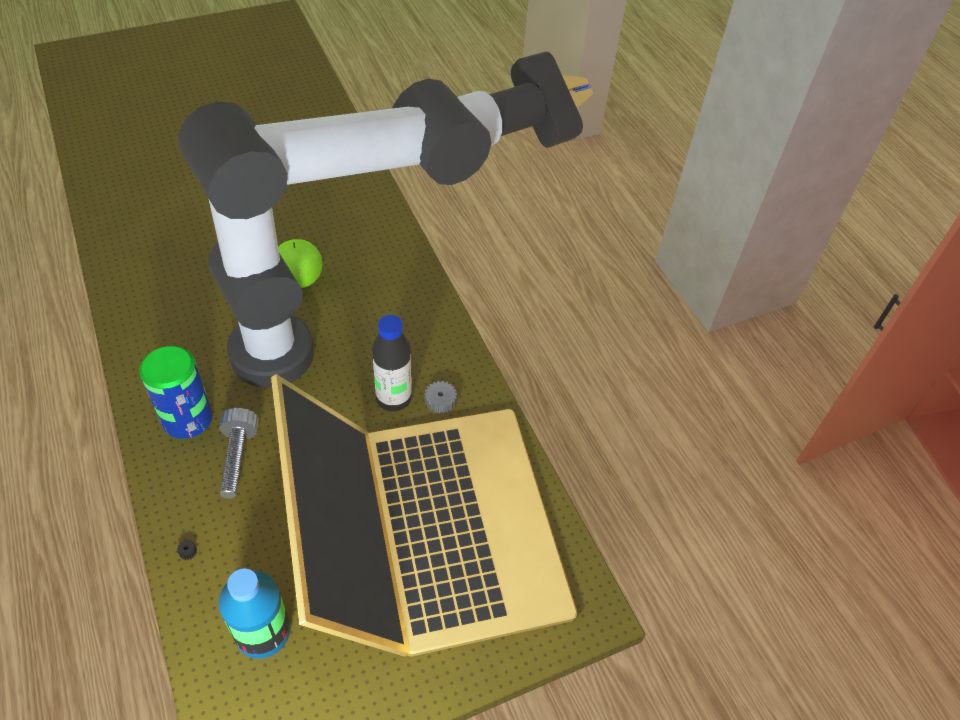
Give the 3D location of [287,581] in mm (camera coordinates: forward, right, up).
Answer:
(1019, -229, -264)

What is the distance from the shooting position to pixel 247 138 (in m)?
0.91

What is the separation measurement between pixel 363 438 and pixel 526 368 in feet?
4.37

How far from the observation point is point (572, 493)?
2178mm

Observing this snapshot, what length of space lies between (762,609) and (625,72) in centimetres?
215.0

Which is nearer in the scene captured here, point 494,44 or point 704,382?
point 704,382

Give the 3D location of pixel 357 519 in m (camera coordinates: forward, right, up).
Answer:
(1.002, -0.143, -0.186)

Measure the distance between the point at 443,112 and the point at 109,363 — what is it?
0.59 meters

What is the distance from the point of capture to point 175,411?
3.533 ft

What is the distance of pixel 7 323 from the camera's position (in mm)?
2420

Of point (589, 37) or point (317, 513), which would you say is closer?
point (317, 513)

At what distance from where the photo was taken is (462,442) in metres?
1.14

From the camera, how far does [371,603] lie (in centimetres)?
94.0

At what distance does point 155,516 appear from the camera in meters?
1.06

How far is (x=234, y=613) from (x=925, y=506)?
193.2 centimetres

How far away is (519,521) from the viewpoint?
3.510 ft
